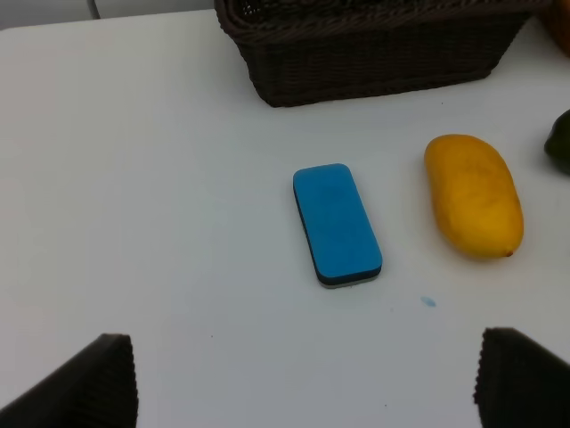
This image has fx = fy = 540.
The width of the blue eraser @ 337,225 is 0.05 meters.
Along the camera's viewing axis, the blue eraser @ 337,225 is 0.42 meters out.
